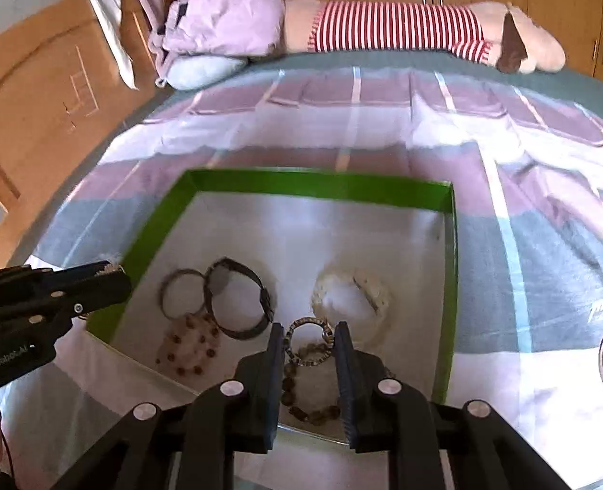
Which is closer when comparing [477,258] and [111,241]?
[477,258]

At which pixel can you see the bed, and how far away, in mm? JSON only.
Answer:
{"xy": [556, 256], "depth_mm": 218}

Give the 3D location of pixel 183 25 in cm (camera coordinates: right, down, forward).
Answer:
(-31.6, -58.4, 57.4)

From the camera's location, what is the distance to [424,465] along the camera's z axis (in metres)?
0.046

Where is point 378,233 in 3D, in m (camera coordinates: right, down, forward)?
(0.077, -0.011, 0.289)

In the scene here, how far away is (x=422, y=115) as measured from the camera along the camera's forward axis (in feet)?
1.315

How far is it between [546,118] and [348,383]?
64.3 centimetres

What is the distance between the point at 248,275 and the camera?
0.283 metres

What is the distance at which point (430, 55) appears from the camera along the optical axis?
0.669 metres

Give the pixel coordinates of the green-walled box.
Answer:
[448,280]

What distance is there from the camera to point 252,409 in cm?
7.3

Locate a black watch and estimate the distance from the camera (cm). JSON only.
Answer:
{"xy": [240, 300], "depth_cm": 27.3}

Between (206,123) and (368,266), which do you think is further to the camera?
(206,123)

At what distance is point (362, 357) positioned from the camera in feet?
0.318

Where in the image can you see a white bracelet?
(355, 300)

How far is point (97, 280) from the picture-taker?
132mm

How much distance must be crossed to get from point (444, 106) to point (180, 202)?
18.28 inches

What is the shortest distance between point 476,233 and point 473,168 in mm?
101

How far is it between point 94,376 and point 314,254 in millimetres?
282

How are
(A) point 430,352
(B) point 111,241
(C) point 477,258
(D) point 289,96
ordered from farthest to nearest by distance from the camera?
(D) point 289,96 → (B) point 111,241 → (C) point 477,258 → (A) point 430,352

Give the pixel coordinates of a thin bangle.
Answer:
(181, 295)

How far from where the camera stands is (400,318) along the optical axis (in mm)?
231
